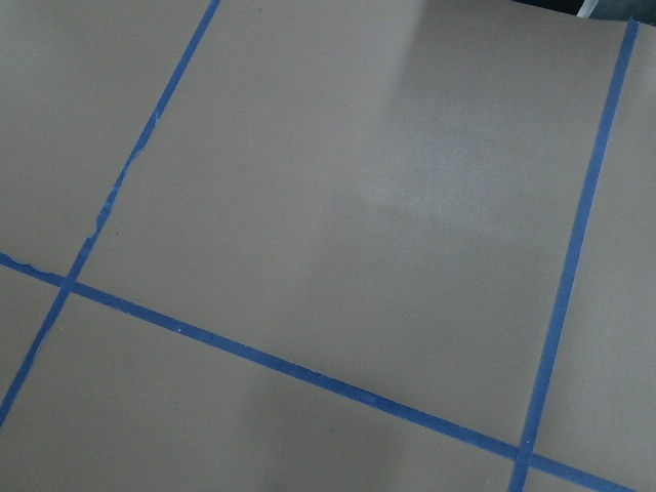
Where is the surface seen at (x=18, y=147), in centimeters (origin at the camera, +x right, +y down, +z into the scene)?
(-30.4, -9.6, 46.3)

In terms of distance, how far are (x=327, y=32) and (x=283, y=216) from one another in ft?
0.647

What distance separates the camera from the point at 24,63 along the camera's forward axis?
1.611 feet

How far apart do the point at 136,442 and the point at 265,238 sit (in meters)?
0.195

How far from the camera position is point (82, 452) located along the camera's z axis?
37.9 cm

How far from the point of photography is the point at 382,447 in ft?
1.194

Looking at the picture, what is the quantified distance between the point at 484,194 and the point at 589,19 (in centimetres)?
21.0

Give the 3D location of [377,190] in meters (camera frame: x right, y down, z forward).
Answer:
(0.043, -0.048, 0.422)

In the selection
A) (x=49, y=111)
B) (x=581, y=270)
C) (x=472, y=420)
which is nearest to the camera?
(x=472, y=420)

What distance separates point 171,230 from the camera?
1.399 ft

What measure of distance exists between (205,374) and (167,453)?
6.6cm

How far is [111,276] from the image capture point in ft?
1.373

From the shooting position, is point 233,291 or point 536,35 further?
point 536,35

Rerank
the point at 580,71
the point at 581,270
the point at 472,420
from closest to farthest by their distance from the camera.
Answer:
the point at 472,420, the point at 581,270, the point at 580,71

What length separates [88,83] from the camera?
18.79 inches

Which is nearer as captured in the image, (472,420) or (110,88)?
(472,420)

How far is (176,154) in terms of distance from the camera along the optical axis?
44.7 cm

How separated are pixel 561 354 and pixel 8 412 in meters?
0.452

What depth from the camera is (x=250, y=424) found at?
376 mm

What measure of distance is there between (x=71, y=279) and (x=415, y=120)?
342 mm

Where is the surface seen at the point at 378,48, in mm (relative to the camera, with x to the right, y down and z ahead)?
(48, -191, 462)

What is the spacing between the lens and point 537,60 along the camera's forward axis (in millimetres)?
445

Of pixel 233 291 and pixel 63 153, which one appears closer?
pixel 233 291
